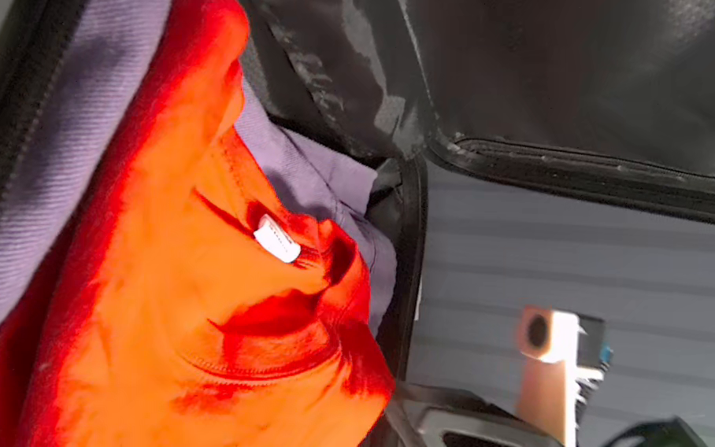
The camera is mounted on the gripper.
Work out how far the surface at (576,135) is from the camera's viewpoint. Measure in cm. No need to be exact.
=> 38 cm.
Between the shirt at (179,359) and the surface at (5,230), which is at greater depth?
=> The shirt at (179,359).
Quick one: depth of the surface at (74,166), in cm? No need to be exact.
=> 13 cm.
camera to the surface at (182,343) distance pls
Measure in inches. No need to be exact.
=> 9 in.
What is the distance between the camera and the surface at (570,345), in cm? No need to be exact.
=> 33 cm.
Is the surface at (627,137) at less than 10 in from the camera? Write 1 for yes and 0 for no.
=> 0
